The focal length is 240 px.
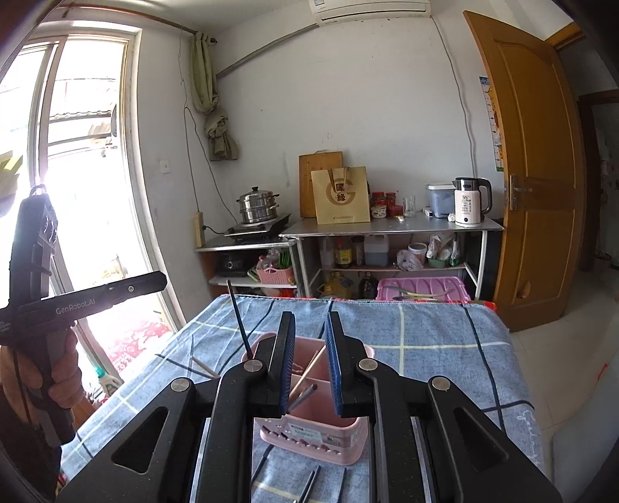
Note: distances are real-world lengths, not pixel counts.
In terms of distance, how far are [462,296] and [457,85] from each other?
4.419ft

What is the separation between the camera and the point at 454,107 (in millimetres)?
1076

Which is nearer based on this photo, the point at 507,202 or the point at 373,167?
the point at 507,202

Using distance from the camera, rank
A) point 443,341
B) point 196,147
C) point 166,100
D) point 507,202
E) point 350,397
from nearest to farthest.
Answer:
point 350,397 → point 443,341 → point 507,202 → point 166,100 → point 196,147

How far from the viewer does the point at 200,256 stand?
1.526m

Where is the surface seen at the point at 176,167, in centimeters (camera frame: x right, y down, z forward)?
(-84.2, -59.5, 128.7)

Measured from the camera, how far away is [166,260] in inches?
50.11

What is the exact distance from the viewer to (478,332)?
1.241 ft

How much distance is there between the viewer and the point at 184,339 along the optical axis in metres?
0.516

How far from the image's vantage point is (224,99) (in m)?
1.506

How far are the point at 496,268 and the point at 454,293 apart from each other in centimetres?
29.1

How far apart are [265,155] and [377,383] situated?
177.3cm

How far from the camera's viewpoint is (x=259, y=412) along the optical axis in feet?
0.202

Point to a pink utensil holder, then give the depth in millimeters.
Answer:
[310,406], 245 millimeters

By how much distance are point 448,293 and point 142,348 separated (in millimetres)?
2193

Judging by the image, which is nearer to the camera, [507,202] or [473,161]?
[507,202]

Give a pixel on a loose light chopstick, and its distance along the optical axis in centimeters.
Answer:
[201, 364], 42.9 centimeters

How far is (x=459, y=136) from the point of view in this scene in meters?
1.145

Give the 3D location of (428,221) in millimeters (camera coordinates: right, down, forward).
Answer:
(645, -205, 1153)
